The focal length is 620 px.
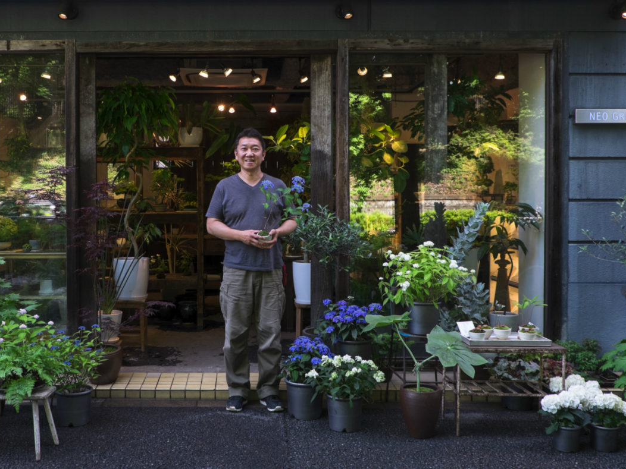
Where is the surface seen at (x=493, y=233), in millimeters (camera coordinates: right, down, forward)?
(1612, -11, 5570)

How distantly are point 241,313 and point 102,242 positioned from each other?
1.44m

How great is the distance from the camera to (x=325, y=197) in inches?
213

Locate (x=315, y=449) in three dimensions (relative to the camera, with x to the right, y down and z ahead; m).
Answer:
(0.02, 1.35, 3.89)

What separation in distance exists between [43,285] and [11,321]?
1.52m

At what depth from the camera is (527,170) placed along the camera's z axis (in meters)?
5.51

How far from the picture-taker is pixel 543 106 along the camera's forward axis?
17.8 feet

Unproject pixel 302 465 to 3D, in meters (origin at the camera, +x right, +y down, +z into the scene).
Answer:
(-0.06, 1.36, 3.67)

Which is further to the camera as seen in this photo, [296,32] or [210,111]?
[210,111]

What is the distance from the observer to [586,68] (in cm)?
533

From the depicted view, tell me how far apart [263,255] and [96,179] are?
1.84 meters

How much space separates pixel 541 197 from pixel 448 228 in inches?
33.3

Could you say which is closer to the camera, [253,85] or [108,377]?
[108,377]

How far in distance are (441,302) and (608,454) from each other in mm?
1641

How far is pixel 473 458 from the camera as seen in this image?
3792 millimetres

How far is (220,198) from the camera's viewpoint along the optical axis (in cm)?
459

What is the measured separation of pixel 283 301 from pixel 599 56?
3.42 m

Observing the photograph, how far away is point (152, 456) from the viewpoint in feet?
12.4

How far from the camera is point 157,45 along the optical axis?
5.24m

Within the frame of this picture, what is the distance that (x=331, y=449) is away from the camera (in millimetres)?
3895

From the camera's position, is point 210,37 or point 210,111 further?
point 210,111
